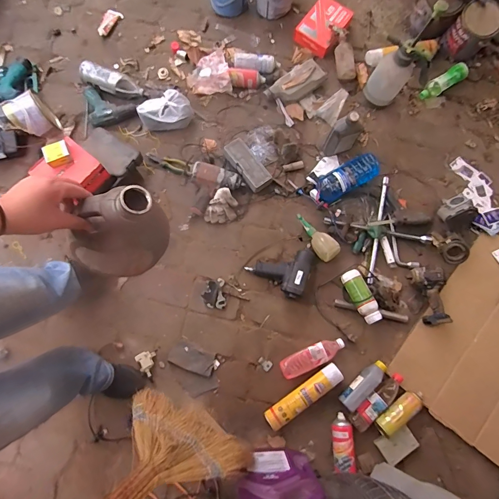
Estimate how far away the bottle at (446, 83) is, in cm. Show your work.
Edges: (419, 98), (467, 66)
True size across the line of sight ≈ 23.2 cm
Apparent size = √((467 - 419)² + (98 - 66)²) = 58 px
Focal length ≈ 350 px
Distance = focal length · true size / apparent size = 350 · 23.2 / 58 = 140.0 cm
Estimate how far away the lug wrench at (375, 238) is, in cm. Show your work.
Edges: (384, 176), (418, 267)
True size across the line of sight ≈ 35.4 cm
Apparent size = √((418 - 384)² + (267 - 176)²) = 97 px
Distance = focal length · true size / apparent size = 350 · 35.4 / 97 = 127.7 cm
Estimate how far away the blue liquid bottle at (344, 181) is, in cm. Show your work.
Edges: (318, 197), (378, 162)
True size across the line of sight ≈ 25.3 cm
Apparent size = √((378 - 318)² + (197 - 162)²) = 69 px
Distance = focal length · true size / apparent size = 350 · 25.3 / 69 = 128.3 cm
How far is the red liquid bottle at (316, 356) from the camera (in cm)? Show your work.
Edges: (281, 372), (344, 342)
True size across the line of sight ≈ 22.7 cm
Apparent size = √((344 - 281)² + (372 - 342)²) = 70 px
Distance = focal length · true size / apparent size = 350 · 22.7 / 70 = 113.5 cm
